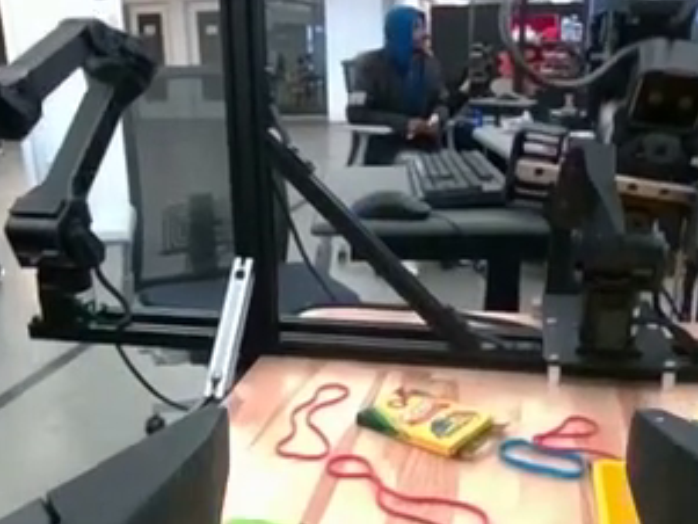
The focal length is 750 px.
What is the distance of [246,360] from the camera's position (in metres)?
0.798

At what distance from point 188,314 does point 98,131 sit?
0.226 meters

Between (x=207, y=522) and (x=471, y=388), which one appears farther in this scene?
(x=471, y=388)

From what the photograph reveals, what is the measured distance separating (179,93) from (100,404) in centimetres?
116.1

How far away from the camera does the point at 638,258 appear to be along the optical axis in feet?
2.274

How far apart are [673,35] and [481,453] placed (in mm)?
338

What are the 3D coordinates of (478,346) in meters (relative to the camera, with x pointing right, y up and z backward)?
(0.132, -0.087, -0.763)

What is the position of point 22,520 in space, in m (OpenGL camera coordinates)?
(-0.030, -0.024, -0.069)

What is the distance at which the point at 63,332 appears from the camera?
0.865 meters

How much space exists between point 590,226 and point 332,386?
12.95 inches

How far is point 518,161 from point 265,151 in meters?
0.319

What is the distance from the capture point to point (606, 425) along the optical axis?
642 mm

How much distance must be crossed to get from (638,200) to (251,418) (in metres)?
0.375

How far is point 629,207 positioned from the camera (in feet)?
1.656

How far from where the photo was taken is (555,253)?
3.459 ft

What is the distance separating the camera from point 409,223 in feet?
3.710

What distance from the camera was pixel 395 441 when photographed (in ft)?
2.044

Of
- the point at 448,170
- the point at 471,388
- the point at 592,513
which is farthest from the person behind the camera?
the point at 448,170

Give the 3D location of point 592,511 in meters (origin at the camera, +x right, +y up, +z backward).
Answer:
(0.172, -0.176, -0.520)

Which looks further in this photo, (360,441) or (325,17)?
(325,17)

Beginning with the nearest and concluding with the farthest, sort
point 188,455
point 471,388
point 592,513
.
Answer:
1. point 188,455
2. point 592,513
3. point 471,388

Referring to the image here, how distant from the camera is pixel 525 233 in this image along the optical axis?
1116mm

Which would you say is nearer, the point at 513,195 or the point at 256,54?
the point at 513,195
